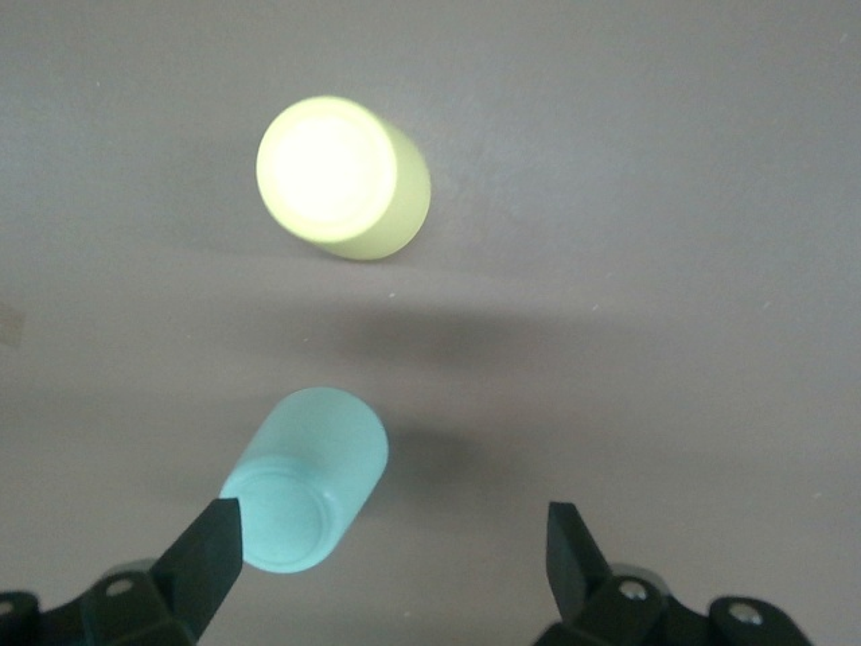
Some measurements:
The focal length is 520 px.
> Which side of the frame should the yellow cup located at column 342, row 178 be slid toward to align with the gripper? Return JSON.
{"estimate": "right"}
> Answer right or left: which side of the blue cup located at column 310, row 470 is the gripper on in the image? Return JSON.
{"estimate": "right"}
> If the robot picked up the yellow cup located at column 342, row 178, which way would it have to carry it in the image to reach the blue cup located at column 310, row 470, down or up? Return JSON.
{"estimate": "down"}
